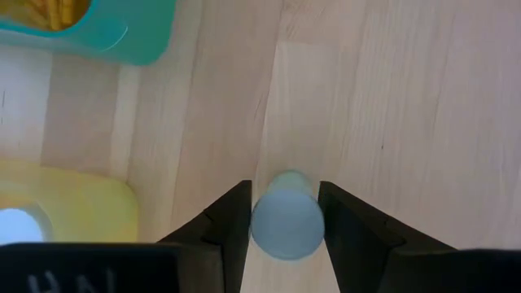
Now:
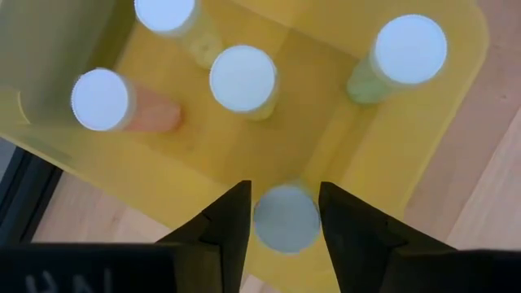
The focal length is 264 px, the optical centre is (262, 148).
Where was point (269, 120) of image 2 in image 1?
hidden
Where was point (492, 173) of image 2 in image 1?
[249, 260]
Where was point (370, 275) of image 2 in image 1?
on the gripper
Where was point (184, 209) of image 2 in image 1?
out of view
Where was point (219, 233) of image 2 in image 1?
on the gripper
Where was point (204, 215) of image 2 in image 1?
on the gripper
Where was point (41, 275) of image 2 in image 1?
on the gripper
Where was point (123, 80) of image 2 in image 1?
out of view
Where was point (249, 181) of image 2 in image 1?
on the gripper
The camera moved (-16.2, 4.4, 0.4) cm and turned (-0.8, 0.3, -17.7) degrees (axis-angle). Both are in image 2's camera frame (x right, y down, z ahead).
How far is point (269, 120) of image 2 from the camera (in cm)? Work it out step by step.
Match in image 1: hidden, so can't triangulate
Depth ≈ 16.5 cm
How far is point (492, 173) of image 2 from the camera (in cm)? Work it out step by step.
Match in image 1: (249, 260)
Lens distortion: small
Corrected for the turn = (249, 260) rotated by (0.8, -0.3, 17.7) degrees = (215, 246)
Parallax in x = 215 - 492 = -277 px
Pixels from centre = 215 - 262 = -47 px
Depth = (focal length * move right - pixels from centre * move ahead) / parallax = (264 * (-16.2) - (-47) * 0.4) / (-277) = (-4276.8 - (-18.8)) / (-277) = -4258 / (-277) = 15.4 cm
